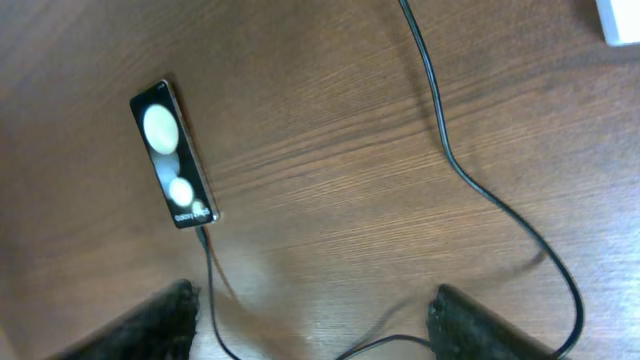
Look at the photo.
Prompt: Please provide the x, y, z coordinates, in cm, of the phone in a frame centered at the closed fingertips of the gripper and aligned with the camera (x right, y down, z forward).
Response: (-18.3, -11.9, 26.9)

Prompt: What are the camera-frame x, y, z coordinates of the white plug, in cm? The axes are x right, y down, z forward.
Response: (16.8, -7.9, 17.8)

